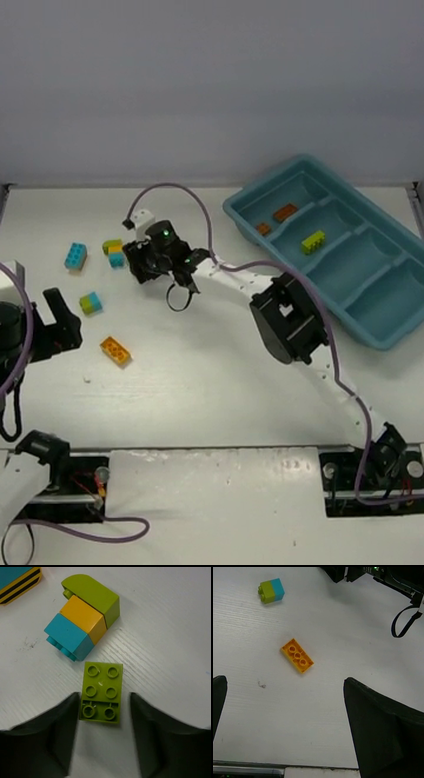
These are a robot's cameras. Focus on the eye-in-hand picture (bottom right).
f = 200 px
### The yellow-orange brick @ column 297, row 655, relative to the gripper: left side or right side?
Right

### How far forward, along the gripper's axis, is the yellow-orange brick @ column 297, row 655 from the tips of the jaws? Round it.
17 cm

